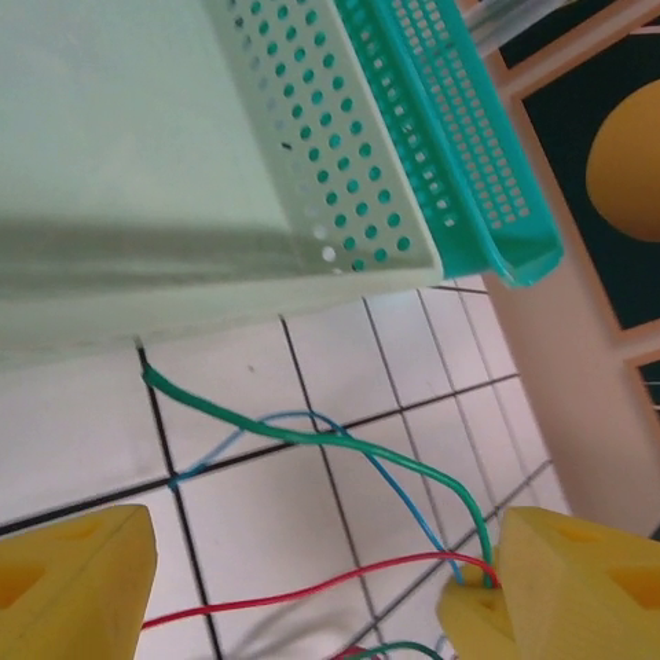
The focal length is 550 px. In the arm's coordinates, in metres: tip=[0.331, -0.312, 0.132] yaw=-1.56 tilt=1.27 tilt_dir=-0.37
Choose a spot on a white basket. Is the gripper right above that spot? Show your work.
White basket: at (112, 171)
Going straight down, the gripper lands at: (3, 606)
Error right in the image ≈ -0.015 m (as if seen from straight overhead; perspective puts the point's pixel right of the landing spot)
Error up in the image ≈ 0.176 m
Image right, in the arm's axes = (cos(yaw), sin(yaw)) = (cos(-1.56), sin(-1.56)) = (0.011, -1.000)
Image up, in the arm's axes = (-sin(yaw), cos(yaw)) = (1.000, 0.011)
Move = error right × image right + error up × image up = -0.015 × (0.011, -1.000) + 0.176 × (1.000, 0.011) = (0.176, 0.017) m
Goal = tip + move = (0.331, -0.312) + (0.176, 0.017) = (0.507, -0.295) m
Distance to move = √(0.176² + 0.017²) = 0.177 m
Lined up (within 0.02 m)? 0.177 ≥ 0.02, so no
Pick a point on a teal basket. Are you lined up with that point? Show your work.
Teal basket: at (457, 178)
Going straight down, the gripper lands at: (3, 606)
Error right in the image ≈ 0.126 m
Error up in the image ≈ 0.225 m
Image right, in the arm's axes = (cos(yaw), sin(yaw)) = (cos(-1.56), sin(-1.56)) = (0.011, -1.000)
Image up, in the arm's axes = (-sin(yaw), cos(yaw)) = (1.000, 0.011)
Move = error right × image right + error up × image up = 0.126 × (0.011, -1.000) + 0.225 × (1.000, 0.011) = (0.226, -0.124) m
Goal = tip + move = (0.331, -0.312) + (0.226, -0.124) = (0.557, -0.436) m
Distance to move = √(0.226² + (-0.124)²) = 0.258 m
Lined up (within 0.02 m)? 0.258 ≥ 0.02, so no
